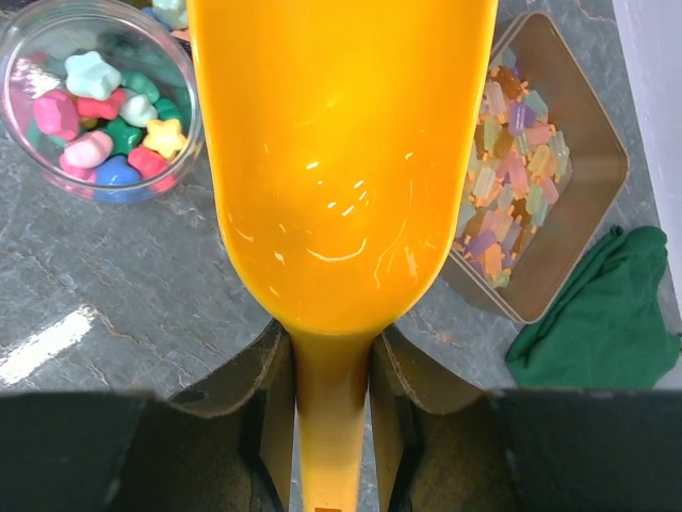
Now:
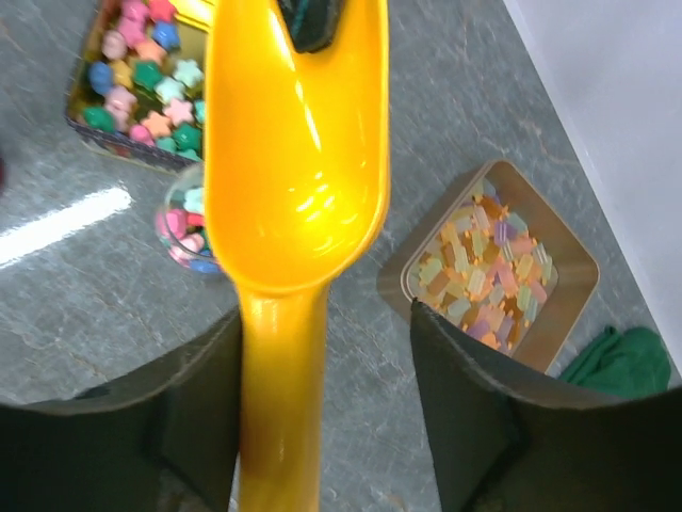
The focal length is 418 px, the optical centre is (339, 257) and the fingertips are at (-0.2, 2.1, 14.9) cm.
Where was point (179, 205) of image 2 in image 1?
[59, 83]
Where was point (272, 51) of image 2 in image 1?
out of view
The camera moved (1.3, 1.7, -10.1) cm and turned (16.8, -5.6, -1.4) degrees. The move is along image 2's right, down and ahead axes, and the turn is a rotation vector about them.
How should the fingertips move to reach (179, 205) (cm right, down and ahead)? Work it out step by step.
Match in image 1: (59, 83)
Lens distortion: small
Corrected for the turn = (59, 83) rotated by (-16.8, 5.6, 1.4) degrees = (134, 215)
Disparity in x = 134 - 179 = -45 px
Pixels from centre = 134 - 339 = -205 px
Depth = (focal length × move right - pixels from centre × move ahead) / disparity = (418 × 1.3 - (-205) × (-10.1)) / (-45) = (543.4 - 2070.5) / (-45) = -1527.1 / (-45) = 33.9 cm
Right of the camera = (x - centre x) × depth / focal length = (179 - 339) × 33.9 / 418 = -13.0 cm
Down from the camera = (y - centre y) × depth / focal length = (205 - 257) × 33.9 / 418 = -4.2 cm
Offset = (right, down, depth) - fingertips = (-13.0, -4.2, 33.9) - (-0.2, 2.1, 14.9) = (-12.8, -6.3, 19.0) cm
Would closing now pinch that exact spot? no
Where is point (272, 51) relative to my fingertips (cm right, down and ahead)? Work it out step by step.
Match in image 1: out of view, so can't triangulate
Depth ≈ 13.7 cm
Right of the camera = (x - centre x) × depth / focal length = (272 - 339) × 13.7 / 418 = -2.2 cm
Down from the camera = (y - centre y) × depth / focal length = (51 - 257) × 13.7 / 418 = -6.8 cm
Offset = (right, down, depth) - fingertips = (-2.2, -6.8, 13.7) - (-0.2, 2.1, 14.9) = (-2.0, -8.9, -1.2) cm
Would closing now pinch that exact spot? no
